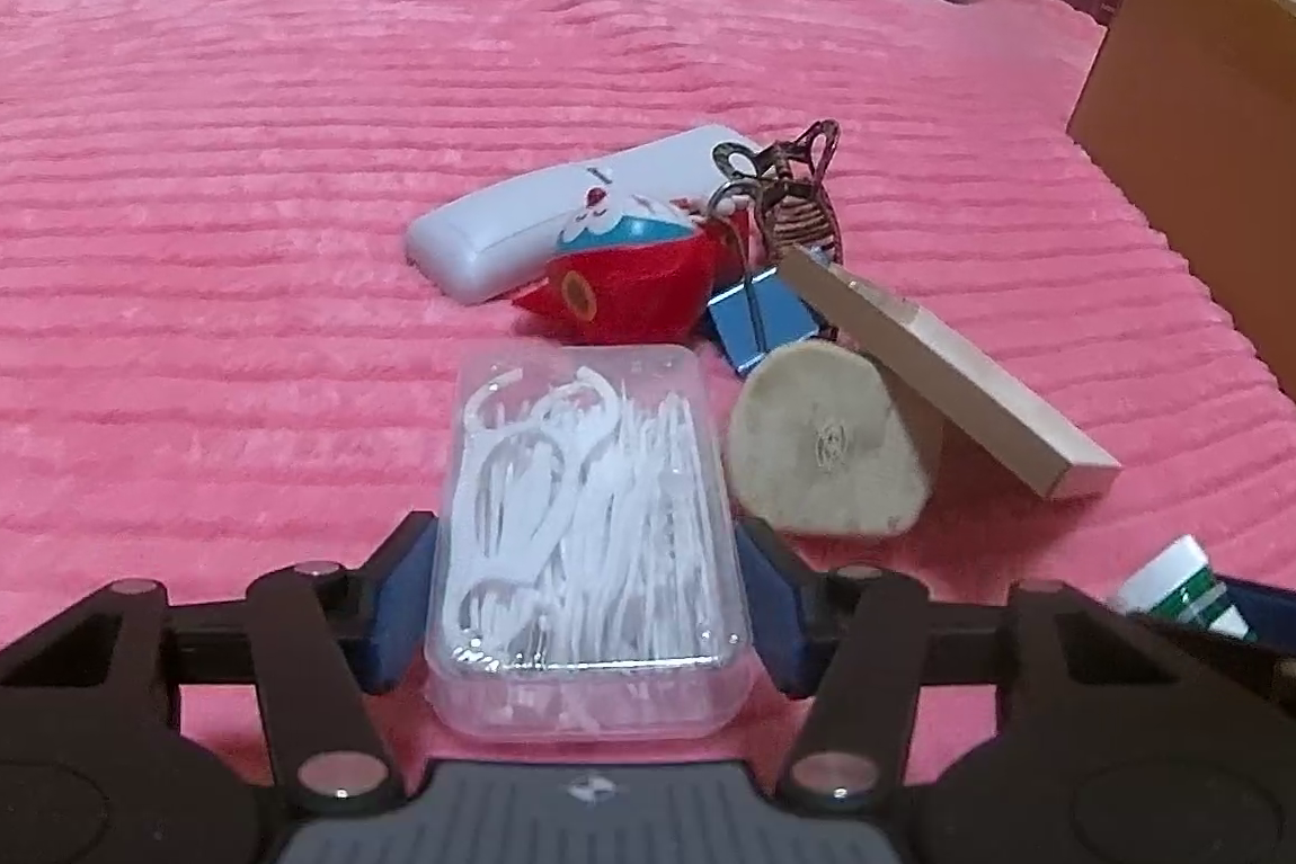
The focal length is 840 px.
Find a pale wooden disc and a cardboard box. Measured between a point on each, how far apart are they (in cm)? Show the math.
Pale wooden disc: at (827, 451), depth ~ 18.0 cm
Cardboard box: at (1290, 141), depth ~ 24.2 cm
Offset in the image plane ~ 24.8 cm
Depth offset = 24.2 - 18.0 = 6.2 cm
Distance = sqrt(offset in the image plane**2 + depth offset**2) = sqrt(24.8**2 + 6.2**2) = 25.6 cm
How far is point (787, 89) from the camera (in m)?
0.38
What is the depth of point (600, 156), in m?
0.31
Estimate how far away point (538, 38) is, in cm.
39.1
